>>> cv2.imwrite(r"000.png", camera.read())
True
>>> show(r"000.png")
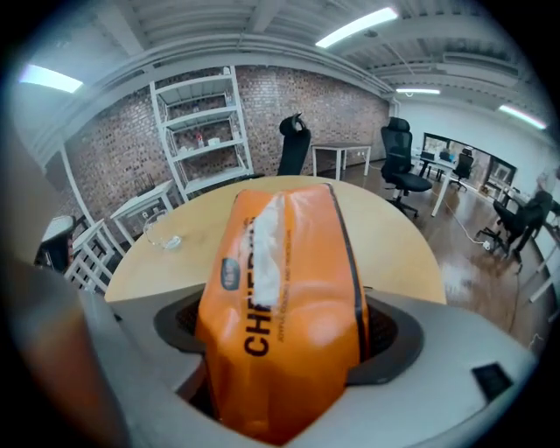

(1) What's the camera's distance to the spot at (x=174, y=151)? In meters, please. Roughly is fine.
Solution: 1.5
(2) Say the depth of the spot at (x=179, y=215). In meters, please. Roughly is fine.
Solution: 0.5
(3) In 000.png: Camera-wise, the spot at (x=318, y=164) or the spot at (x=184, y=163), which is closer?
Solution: spot at (x=184, y=163)
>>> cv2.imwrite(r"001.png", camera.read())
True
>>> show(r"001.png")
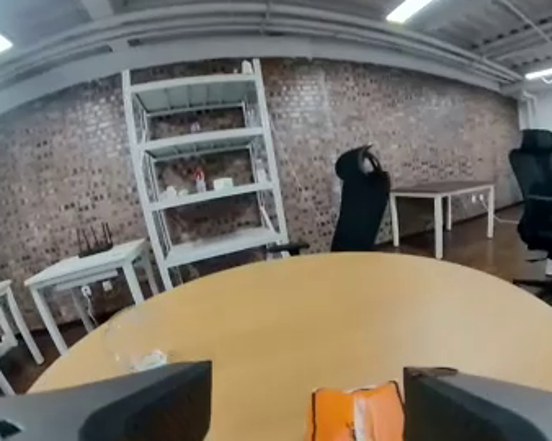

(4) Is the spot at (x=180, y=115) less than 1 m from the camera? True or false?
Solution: False
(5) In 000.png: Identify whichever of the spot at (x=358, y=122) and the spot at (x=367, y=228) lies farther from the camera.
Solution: spot at (x=358, y=122)
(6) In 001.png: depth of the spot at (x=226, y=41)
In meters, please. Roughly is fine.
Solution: 2.2
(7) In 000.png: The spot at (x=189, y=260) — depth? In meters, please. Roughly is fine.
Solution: 0.3
